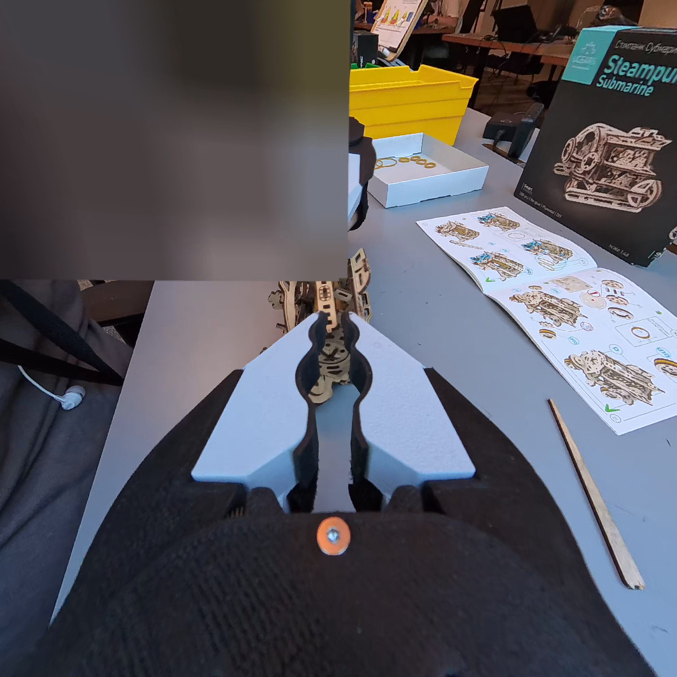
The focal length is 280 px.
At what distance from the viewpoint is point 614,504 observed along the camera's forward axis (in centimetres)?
16.6

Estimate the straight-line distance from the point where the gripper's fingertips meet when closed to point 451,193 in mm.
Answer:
385

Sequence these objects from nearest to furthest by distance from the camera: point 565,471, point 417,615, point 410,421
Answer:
point 417,615, point 410,421, point 565,471

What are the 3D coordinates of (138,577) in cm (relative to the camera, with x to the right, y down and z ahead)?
(-3.2, 3.8, 4.5)

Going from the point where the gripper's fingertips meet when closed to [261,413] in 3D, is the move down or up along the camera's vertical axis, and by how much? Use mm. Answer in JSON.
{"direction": "down", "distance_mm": 34}

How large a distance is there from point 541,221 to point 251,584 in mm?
478

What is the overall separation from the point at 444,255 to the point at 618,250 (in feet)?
0.632

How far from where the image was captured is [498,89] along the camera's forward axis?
4.007m

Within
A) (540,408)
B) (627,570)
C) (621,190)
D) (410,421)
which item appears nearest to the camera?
(410,421)

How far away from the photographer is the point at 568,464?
0.594 ft

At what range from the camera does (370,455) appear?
0.069m

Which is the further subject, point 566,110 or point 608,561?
point 566,110

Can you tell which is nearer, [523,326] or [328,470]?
[328,470]

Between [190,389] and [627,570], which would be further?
[190,389]

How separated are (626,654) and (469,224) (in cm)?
41.0

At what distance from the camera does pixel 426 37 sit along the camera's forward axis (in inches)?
126.22

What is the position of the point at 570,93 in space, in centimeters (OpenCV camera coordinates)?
(26.3, -27.7, 32.2)

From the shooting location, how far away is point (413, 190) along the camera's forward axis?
1.321 ft

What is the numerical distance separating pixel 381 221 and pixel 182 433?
377mm

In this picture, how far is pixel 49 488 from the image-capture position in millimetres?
193

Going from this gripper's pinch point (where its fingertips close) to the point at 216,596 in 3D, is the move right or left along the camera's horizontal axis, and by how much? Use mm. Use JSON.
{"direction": "left", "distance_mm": 17}

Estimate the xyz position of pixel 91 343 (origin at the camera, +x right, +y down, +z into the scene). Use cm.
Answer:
(-23.6, 0.5, 27.1)

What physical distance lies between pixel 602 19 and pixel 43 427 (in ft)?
10.298

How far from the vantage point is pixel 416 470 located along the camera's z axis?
0.064m

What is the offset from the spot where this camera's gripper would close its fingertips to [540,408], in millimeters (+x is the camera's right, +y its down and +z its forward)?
(148, 64, 54)

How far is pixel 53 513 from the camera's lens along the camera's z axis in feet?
0.629

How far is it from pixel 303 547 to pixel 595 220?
1.490 ft
